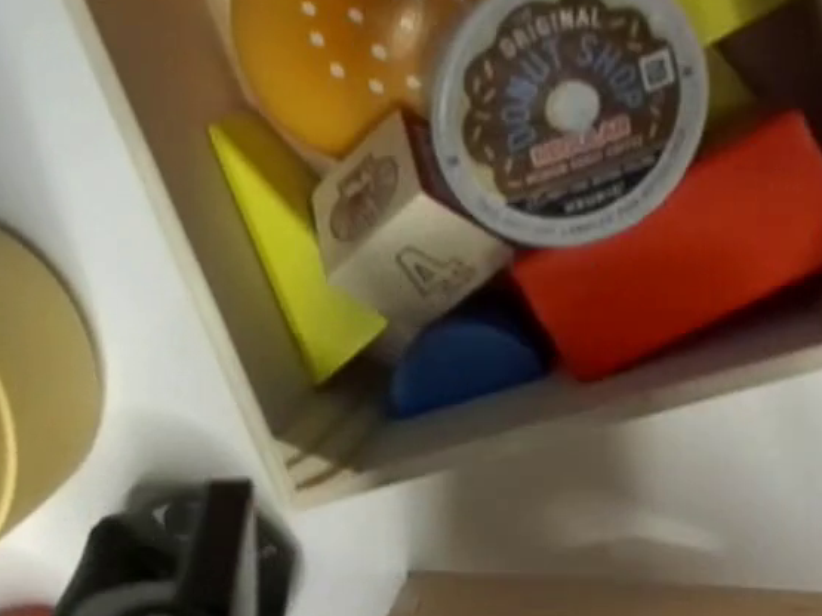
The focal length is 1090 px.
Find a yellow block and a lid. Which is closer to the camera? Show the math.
Yellow block: at (267, 175), depth: about 24.0 cm
Lid: at (570, 79), depth: about 18.7 cm
Comparison: 18.7 < 24.0
Closer to the camera: lid
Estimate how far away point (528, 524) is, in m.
0.286
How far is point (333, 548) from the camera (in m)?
0.304
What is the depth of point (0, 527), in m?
0.272
